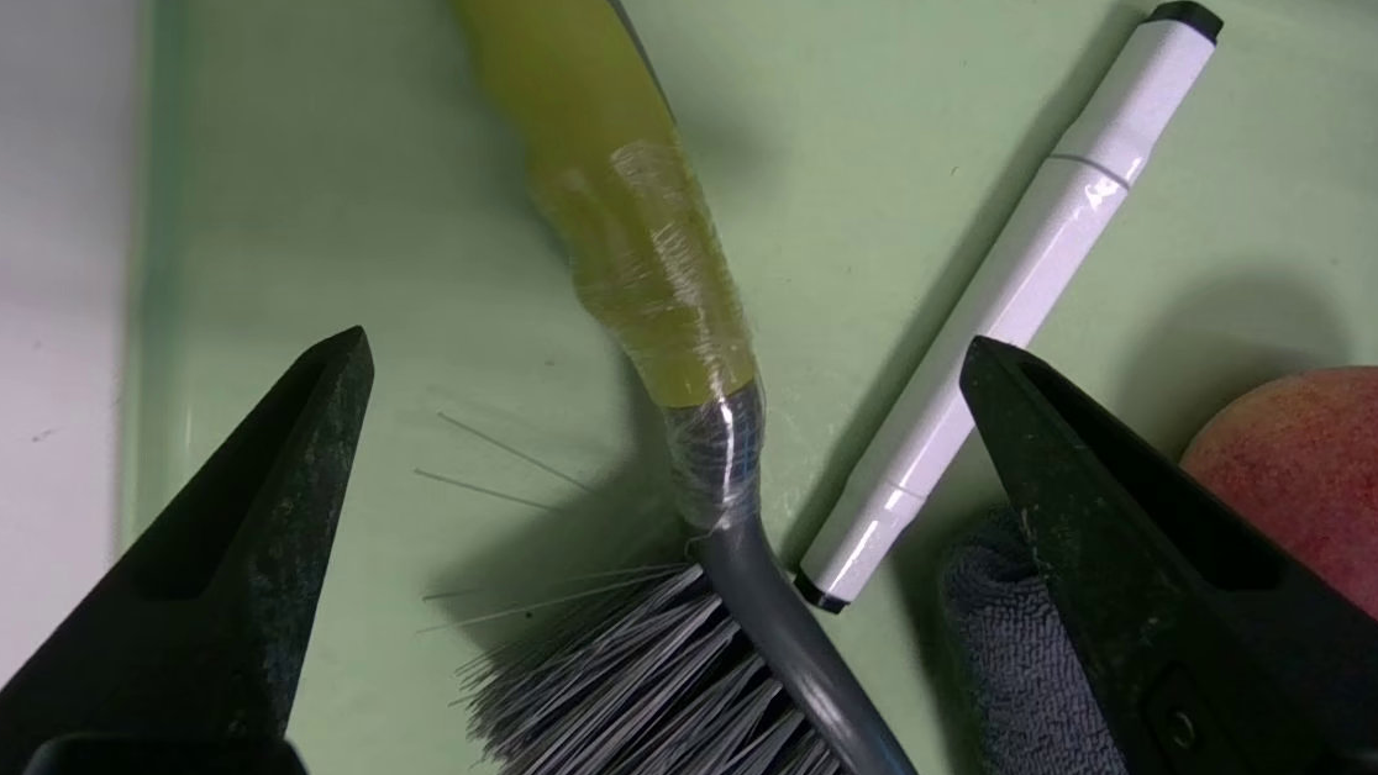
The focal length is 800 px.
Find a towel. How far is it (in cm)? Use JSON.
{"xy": [1019, 670], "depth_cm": 17.6}
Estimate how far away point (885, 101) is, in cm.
17.3
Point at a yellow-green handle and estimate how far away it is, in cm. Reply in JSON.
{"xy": [615, 203], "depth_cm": 14.0}
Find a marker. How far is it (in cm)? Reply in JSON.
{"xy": [1036, 277], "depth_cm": 17.5}
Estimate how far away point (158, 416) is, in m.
0.169
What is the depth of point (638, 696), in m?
0.190
